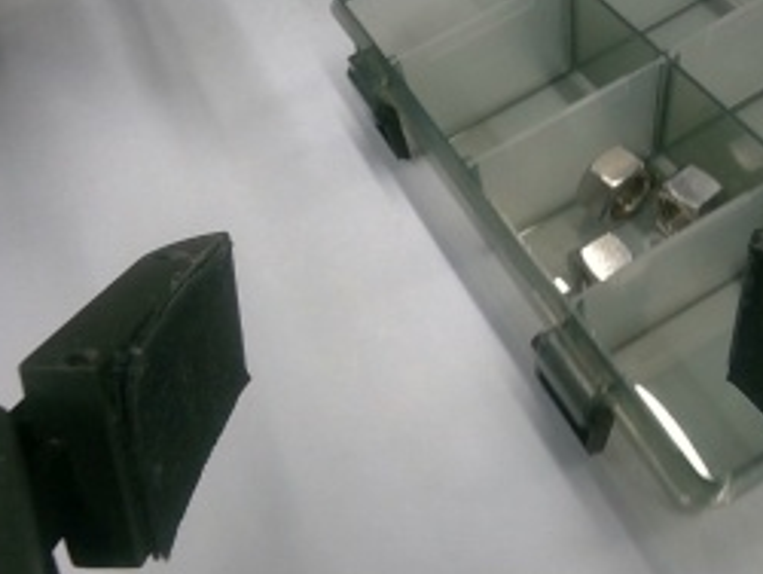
Input: To grasp the steel nut at (614, 184), what opening width is needed? Reply in plain English.
Output: The width across the steel nut at (614, 184) works out to 2.2 centimeters.
Input: What is the depth value of the steel nut at (614, 184)? Reply in plain English.
Output: The photo places the steel nut at (614, 184) at a depth of 18.8 centimeters.
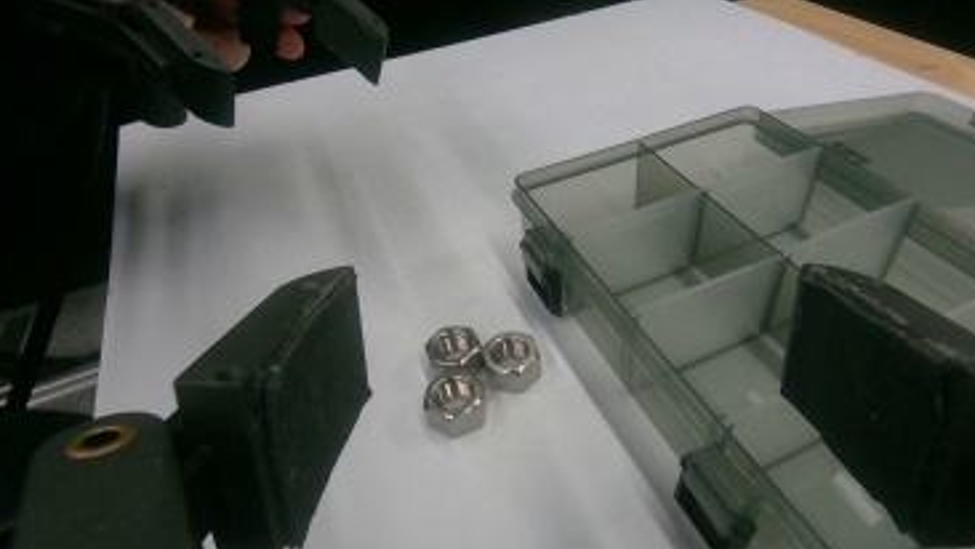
Input: What is the depth value of the steel nut at (454, 355)? Reply in plain English.
Output: The photo places the steel nut at (454, 355) at a depth of 22.4 centimeters.
